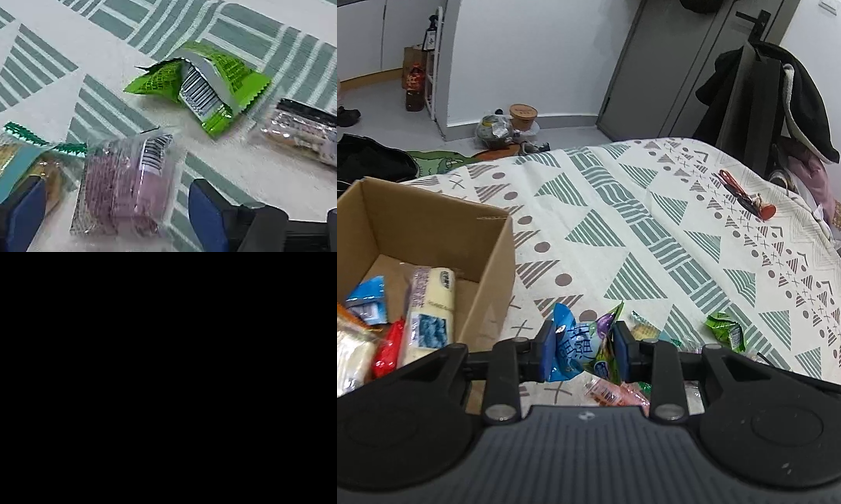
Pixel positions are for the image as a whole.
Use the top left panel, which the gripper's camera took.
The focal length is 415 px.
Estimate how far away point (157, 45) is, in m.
0.241
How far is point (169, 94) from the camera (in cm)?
20.0
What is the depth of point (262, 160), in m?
0.176
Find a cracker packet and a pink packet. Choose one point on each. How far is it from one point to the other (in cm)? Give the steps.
Cracker packet: pixel (5, 170), depth ≈ 20.5 cm
Pink packet: pixel (127, 184), depth ≈ 17.7 cm
Difference in the image plane ≈ 6.2 cm
Depth difference = 20.5 - 17.7 = 2.8 cm
Distance = sqrt(difference in the image plane^2 + depth difference^2) = sqrt(6.2^2 + 2.8^2) = 6.8 cm
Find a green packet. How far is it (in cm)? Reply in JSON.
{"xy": [199, 84], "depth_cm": 18.6}
